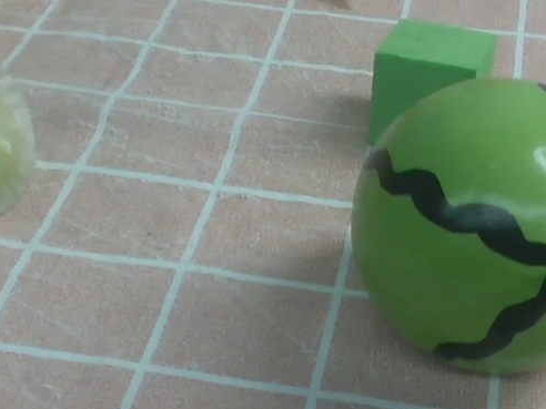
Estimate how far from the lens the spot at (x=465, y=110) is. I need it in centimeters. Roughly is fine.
24 centimeters
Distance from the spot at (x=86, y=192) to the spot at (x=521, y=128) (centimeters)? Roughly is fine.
16 centimeters
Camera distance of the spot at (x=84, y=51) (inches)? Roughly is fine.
16 inches
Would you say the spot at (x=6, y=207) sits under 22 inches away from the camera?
Yes
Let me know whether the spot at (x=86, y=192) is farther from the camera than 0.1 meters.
Yes
